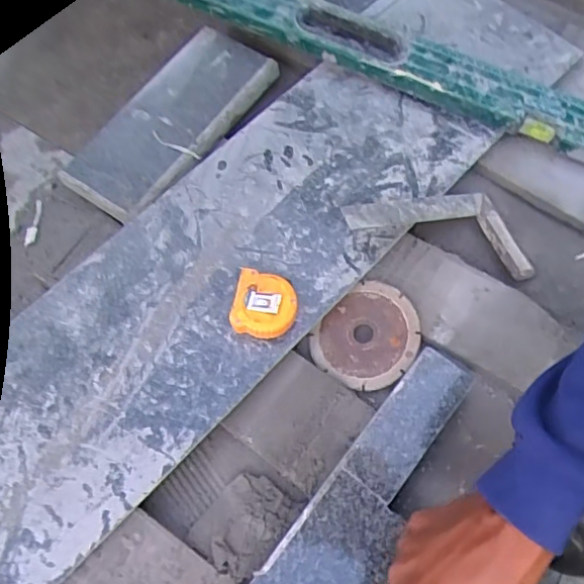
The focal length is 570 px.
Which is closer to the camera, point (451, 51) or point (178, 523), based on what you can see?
point (178, 523)

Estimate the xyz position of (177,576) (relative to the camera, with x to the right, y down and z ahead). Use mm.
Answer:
(-95, 235, 474)

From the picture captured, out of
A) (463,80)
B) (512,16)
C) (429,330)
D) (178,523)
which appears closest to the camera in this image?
(178,523)

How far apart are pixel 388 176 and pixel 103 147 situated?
0.303 metres

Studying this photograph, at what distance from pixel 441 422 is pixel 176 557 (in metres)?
0.253

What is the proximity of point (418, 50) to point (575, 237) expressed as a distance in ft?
0.861

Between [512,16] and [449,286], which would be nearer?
[449,286]

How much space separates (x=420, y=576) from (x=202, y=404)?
0.230 meters

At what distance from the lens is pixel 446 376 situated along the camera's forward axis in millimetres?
520

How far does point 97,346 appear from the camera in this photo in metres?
0.529

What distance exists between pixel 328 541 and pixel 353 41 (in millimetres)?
496

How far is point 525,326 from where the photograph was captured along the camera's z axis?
560 mm

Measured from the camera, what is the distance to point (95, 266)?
1.831ft

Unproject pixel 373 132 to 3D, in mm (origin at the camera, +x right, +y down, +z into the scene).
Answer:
(88, -171, 617)

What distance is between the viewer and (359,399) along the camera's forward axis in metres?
0.531

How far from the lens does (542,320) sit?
0.564 m

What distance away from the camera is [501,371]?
1.779ft

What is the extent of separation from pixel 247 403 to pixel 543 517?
27.0cm

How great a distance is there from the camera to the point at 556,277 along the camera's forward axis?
0.593 metres

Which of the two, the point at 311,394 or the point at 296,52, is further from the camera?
the point at 296,52

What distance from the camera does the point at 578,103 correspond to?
2.043ft

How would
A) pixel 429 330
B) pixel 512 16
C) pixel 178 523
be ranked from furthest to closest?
pixel 512 16, pixel 429 330, pixel 178 523

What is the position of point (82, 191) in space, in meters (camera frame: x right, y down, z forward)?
(-0.220, -0.105, 0.601)
